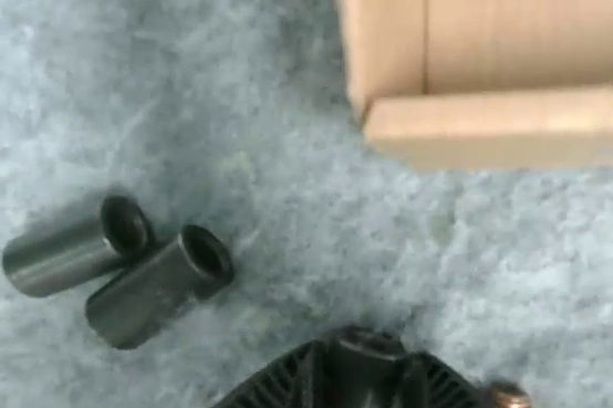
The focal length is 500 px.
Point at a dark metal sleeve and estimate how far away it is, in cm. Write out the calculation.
Position in the image: (60, 254)
Edge pixels: (8, 278), (145, 217)
Size in pixels = sqrt((145 - 8)**2 + (278 - 217)**2) = 150 px
Physical size ~ 3.4 cm
Distance = focal length * physical size / size in pixels = 500 * 3.4 / 150 = 11.3 cm
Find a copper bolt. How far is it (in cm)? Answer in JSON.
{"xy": [510, 398], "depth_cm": 10.1}
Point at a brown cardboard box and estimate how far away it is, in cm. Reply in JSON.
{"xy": [460, 83], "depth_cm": 9.5}
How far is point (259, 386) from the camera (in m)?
0.100
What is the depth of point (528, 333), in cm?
9.8
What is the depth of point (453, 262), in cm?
10.0
